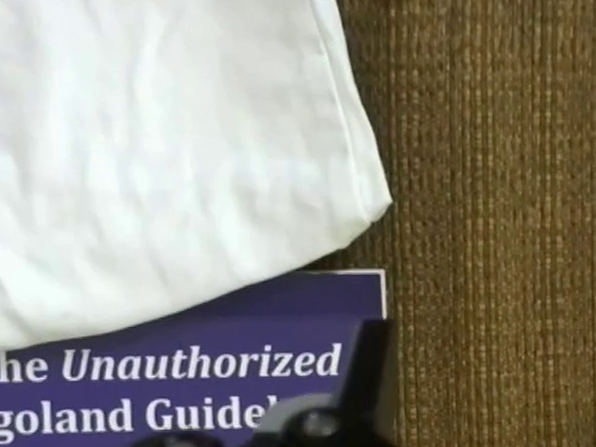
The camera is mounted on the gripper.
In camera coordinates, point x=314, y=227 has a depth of 25.4 centimeters.
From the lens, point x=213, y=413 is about 26.8 centimeters away.
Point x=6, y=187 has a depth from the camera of 27.4 centimeters.
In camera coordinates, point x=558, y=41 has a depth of 25.9 centimeters.
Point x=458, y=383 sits 26.1 centimeters from the camera.
